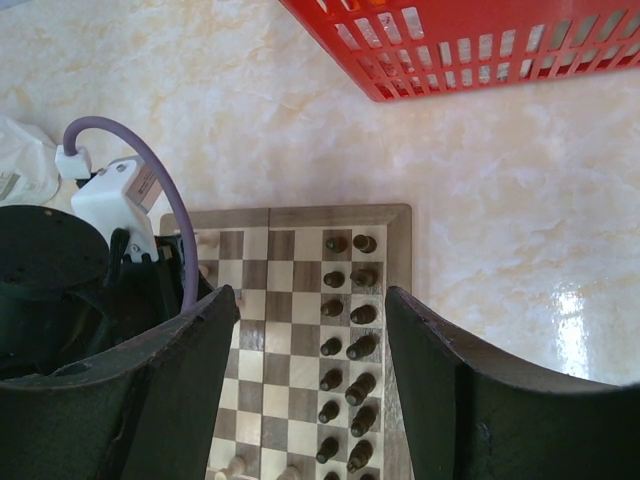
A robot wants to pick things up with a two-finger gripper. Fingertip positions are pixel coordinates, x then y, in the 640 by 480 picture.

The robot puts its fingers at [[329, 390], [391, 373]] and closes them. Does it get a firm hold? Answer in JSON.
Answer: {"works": true}

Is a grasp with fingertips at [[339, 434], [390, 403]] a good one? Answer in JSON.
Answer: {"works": false, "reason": "slips"}

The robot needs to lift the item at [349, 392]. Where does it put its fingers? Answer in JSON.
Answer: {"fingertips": [[346, 371], [377, 404]]}

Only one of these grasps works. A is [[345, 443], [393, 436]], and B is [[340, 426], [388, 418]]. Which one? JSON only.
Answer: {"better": "B", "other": "slips"}

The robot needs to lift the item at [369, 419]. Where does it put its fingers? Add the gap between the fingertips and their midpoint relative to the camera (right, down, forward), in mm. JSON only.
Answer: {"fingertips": [[345, 418], [384, 421]], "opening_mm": 35, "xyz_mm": [40, 157, 347]}

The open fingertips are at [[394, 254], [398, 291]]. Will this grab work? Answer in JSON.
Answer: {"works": false, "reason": "misses"}

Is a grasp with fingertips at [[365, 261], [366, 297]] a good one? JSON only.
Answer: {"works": true}

